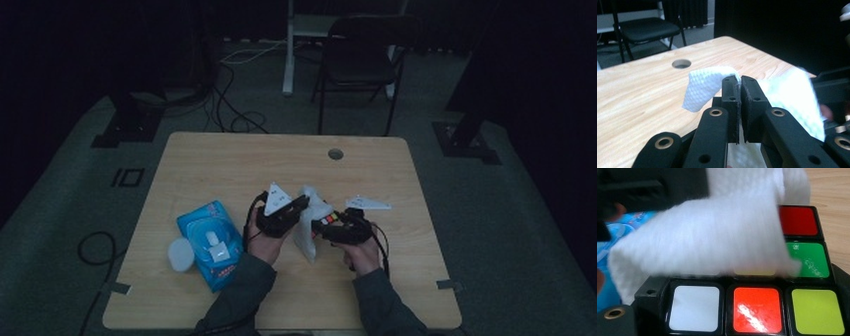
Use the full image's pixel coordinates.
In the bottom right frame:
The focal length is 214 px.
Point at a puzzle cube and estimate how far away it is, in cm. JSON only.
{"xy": [752, 308], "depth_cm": 7.2}
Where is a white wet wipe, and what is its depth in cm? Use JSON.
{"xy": [712, 238], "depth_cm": 8.8}
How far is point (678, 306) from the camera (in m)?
0.074
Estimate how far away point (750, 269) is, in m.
0.079
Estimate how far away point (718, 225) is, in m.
0.094
